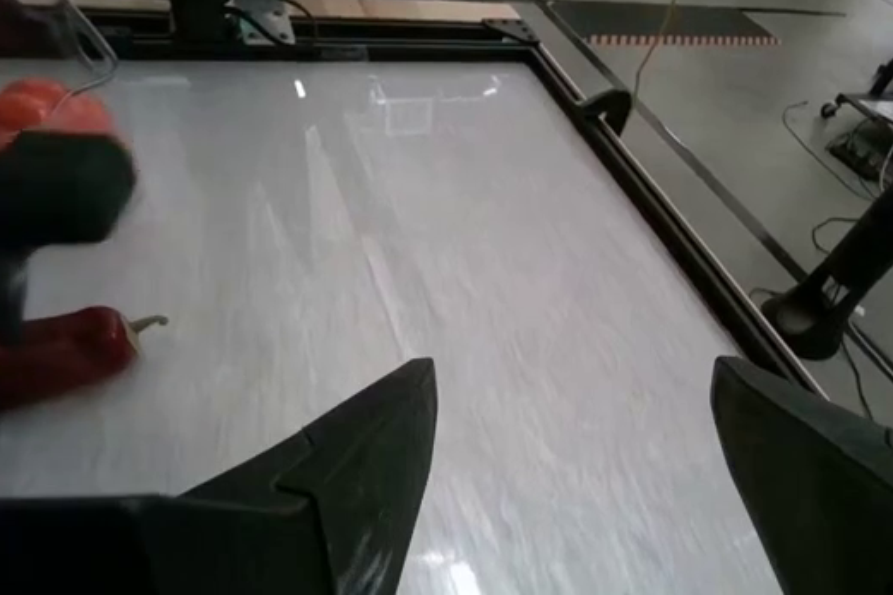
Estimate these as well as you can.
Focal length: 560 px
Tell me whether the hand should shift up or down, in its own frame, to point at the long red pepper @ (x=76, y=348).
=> In the gripper's own frame, pointing straight at the long red pepper @ (x=76, y=348) requires the gripper to move down.
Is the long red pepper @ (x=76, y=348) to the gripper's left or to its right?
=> The lateral correction needed for the long red pepper @ (x=76, y=348) is to the left.
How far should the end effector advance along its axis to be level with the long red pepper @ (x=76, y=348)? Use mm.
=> The gripper's remaining advance to be level with the long red pepper @ (x=76, y=348) is 177 mm.
